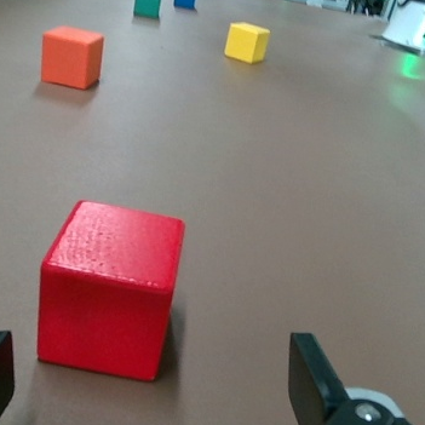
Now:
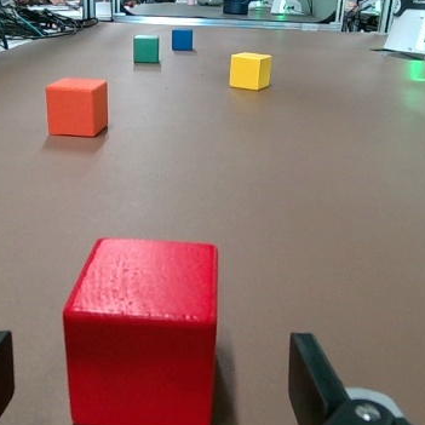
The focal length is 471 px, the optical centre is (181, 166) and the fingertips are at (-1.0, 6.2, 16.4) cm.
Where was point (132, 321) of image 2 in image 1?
[100, 280]
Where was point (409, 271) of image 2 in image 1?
[358, 262]
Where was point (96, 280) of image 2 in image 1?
[73, 239]
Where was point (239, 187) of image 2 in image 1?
[216, 161]
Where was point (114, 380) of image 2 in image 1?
[78, 327]
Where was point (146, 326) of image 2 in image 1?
[111, 286]
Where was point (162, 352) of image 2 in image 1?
[123, 310]
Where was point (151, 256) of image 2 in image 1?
[125, 223]
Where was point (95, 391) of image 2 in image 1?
[60, 334]
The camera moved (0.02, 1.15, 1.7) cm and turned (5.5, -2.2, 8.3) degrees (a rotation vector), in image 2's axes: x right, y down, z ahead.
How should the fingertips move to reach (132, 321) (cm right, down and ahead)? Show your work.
In image 1: (100, 280)
Lens distortion: small
With the camera's turn undone = (100, 280) rotated by (-5.5, 2.2, -8.3) degrees = (137, 338)
Shift in y = 338 − 321 = 17 px
Pixels from centre = 338 − 166 = 172 px
Depth = (focal length × move down − pixels from centre × move ahead) / shift = (471 × 1.15 − 172 × 1.7) / 17 = (541.65 − 292.4) / 17 = 249.25 / 17 = 14.7 cm
Right of the camera = (x − centre x) × depth / focal length = (132 − 181) × 14.7 / 471 = -1.5 cm
Down from the camera = (y − centre y) × depth / focal length = (321 − 166) × 14.7 / 471 = 4.8 cm
Offset = (right, down, depth) − fingertips = (-1.5, 4.8, 14.7) − (-1.0, 6.2, 16.4) = (-0.5, -1.4, -1.7) cm
Between the fingers? maybe
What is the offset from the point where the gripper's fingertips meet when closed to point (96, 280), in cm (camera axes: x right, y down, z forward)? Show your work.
In image 1: (73, 239)
Lens distortion: small
With the camera's turn undone = (73, 239) rotated by (-5.5, 2.2, -8.3) degrees = (105, 299)
Shift in y = 299 − 280 = 19 px
Pixels from centre = 299 − 166 = 133 px
Depth = (focal length × move down − pixels from centre × move ahead) / shift = (471 × 1.15 − 133 × 1.7) / 19 = (541.65 − 226.1) / 19 = 315.55 / 19 = 16.6 cm
Right of the camera = (x − centre x) × depth / focal length = (96 − 181) × 16.6 / 471 = -3.0 cm
Down from the camera = (y − centre y) × depth / focal length = (280 − 166) × 16.6 / 471 = 4.0 cm
Offset = (right, down, depth) − fingertips = (-3.0, 4.0, 16.6) − (-1.0, 6.2, 16.4) = (-2.0, -2.2, 0.2) cm
Between the fingers? no
